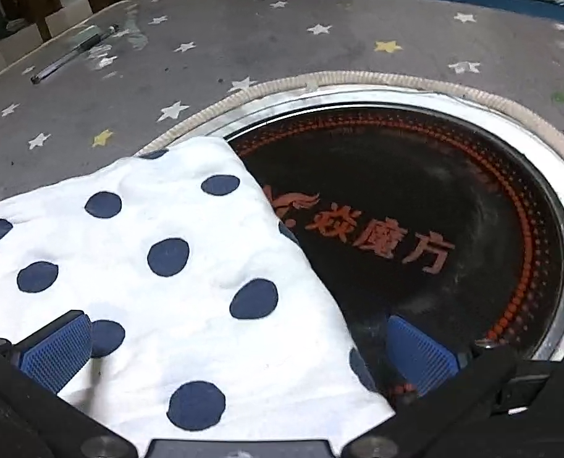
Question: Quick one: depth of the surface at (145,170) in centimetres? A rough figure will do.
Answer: 21 centimeters

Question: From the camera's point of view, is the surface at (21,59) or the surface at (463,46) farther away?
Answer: the surface at (21,59)

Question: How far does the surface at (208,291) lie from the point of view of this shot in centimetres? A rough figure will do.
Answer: 16 centimeters

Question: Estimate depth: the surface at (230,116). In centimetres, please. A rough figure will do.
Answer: 33 centimeters

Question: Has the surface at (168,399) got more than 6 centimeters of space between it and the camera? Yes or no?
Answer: yes

